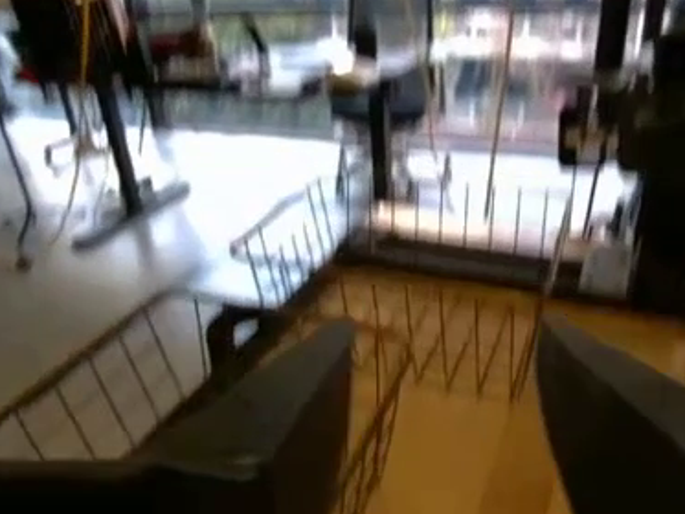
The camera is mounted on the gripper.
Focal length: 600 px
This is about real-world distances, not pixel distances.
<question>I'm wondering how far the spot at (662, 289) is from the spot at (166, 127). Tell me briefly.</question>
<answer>Straight line: 3.88 metres.</answer>
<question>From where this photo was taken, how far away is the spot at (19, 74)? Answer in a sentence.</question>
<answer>It's 2.41 metres away.</answer>
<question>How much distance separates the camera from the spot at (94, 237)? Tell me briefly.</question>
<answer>Looks like 2.83 metres.</answer>
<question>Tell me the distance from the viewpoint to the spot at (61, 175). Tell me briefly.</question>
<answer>About 3.59 metres from the camera.</answer>
